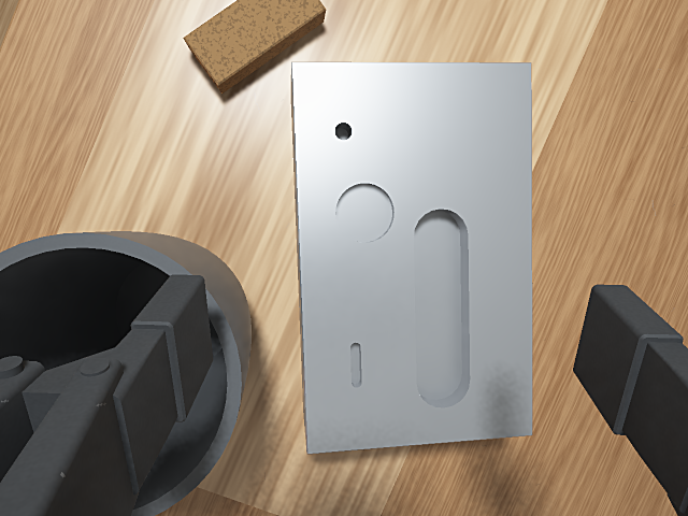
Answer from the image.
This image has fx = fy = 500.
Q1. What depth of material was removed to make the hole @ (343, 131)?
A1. 0.013 metres

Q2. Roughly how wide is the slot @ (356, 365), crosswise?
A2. 0.005 metres

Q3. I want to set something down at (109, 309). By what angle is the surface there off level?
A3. 79°

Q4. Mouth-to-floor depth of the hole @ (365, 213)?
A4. 0.004 metres

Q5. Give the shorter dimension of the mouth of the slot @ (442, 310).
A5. 0.025 metres

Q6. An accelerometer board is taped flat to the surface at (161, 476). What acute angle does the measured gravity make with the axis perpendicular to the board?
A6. 90°

